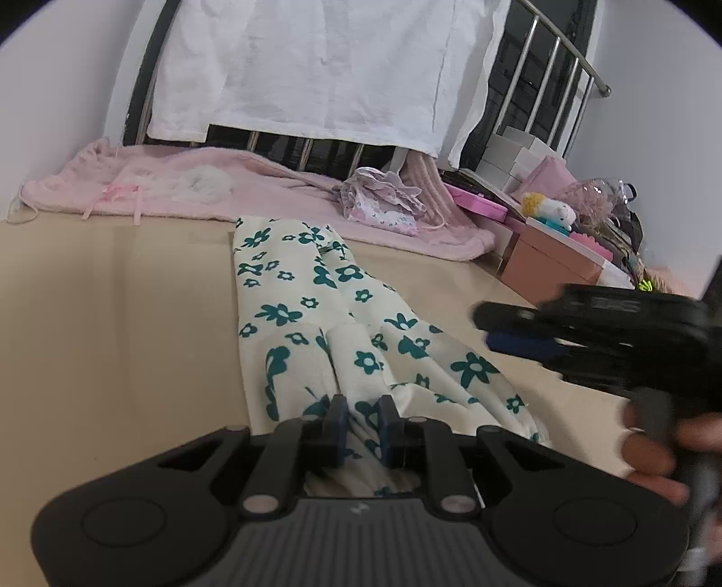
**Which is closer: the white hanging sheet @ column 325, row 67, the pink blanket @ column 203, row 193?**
pink blanket

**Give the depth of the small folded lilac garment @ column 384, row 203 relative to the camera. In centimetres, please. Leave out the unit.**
62.8

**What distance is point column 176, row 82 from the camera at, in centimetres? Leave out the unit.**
43.9

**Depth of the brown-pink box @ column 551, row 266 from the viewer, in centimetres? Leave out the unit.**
53.2

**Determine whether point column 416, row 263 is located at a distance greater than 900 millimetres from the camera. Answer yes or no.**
no

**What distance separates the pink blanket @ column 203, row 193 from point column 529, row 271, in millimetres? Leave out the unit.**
576

